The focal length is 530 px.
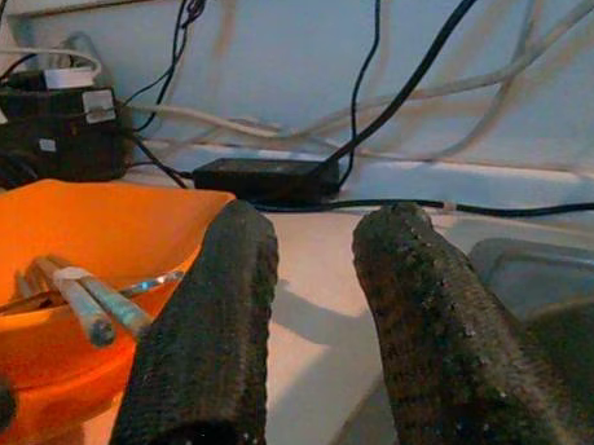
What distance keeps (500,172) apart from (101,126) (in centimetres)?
40.2

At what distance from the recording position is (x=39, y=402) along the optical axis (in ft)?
0.62

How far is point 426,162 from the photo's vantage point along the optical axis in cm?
43.6

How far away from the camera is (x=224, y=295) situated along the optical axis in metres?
0.07

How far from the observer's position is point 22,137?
52.4 centimetres

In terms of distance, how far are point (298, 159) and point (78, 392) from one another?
1.069ft

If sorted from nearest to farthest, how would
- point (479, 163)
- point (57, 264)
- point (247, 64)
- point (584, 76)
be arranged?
point (57, 264), point (584, 76), point (479, 163), point (247, 64)

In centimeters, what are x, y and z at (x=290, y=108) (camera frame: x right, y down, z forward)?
(-0.6, -10.8, 48.2)

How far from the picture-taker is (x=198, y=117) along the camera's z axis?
533mm

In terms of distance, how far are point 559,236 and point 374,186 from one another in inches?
5.90

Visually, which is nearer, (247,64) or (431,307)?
(431,307)

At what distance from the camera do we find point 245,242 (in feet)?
0.28

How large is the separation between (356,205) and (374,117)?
0.245 feet

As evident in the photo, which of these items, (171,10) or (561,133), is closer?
(561,133)

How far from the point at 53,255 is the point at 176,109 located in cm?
28.3

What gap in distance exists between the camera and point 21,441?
0.19 metres

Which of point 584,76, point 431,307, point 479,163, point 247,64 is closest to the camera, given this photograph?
point 431,307

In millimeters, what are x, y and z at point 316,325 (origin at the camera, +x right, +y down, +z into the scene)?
(10, 54, 279)

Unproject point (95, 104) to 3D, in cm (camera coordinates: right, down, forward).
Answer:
(-21.7, -12.7, 54.2)

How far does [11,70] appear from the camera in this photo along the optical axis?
56.2 cm

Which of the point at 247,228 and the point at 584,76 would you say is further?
the point at 584,76

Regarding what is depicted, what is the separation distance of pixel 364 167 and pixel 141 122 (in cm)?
28.0

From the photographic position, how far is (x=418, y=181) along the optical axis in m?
0.43
